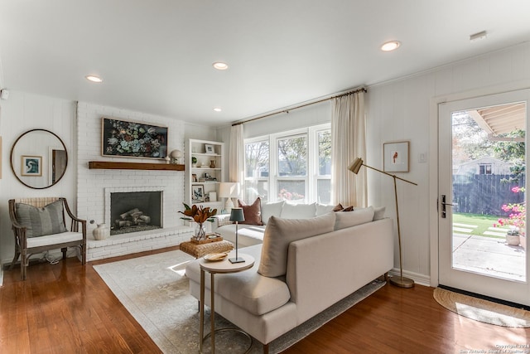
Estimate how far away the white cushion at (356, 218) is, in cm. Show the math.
Edges: (335, 221), (374, 214)
True size: about 40.1 cm
Apparent size = sqrt((374 - 335)^2 + (221 - 214)^2) = 40 px
Focal length: about 260 px
Distance from the camera = focal length * true size / apparent size = 260 * 40.1 / 40 = 260.6 cm
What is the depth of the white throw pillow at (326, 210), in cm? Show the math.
Edges: (315, 206), (334, 206)
True size: about 27.1 cm
Apparent size = 334 - 315 = 19 px
Distance from the camera = focal length * true size / apparent size = 260 * 27.1 / 19 = 370.8 cm
